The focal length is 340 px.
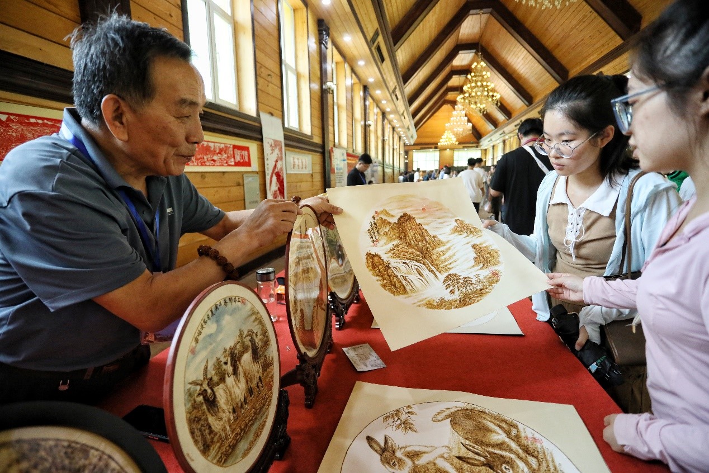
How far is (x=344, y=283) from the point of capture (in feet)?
4.07

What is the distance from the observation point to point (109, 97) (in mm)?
719

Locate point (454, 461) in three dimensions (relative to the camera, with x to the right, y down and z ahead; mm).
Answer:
(183, 410, 615)

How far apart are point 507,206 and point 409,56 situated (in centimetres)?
959

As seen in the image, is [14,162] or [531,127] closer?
[14,162]

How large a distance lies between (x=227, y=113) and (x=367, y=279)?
9.20ft

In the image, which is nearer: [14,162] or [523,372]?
[14,162]

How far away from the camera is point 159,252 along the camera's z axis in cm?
95

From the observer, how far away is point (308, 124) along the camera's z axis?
213 inches

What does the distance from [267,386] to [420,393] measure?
14.6 inches

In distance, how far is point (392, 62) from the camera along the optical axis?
8.42 m

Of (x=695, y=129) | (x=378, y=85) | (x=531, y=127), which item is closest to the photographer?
(x=695, y=129)

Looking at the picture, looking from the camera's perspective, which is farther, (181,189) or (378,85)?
(378,85)

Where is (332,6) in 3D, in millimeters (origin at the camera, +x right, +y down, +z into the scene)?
(-325, -3385, 4961)

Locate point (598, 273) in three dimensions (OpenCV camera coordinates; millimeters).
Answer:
(881, 133, 1221)

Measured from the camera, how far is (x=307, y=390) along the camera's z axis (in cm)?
78

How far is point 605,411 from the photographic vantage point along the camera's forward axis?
0.74m

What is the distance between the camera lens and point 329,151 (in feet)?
20.7

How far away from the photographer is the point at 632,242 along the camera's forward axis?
3.63 ft

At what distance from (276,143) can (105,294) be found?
380cm

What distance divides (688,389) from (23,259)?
3.96 feet

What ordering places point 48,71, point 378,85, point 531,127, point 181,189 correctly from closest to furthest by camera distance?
1. point 181,189
2. point 48,71
3. point 531,127
4. point 378,85

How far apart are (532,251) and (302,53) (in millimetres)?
4955
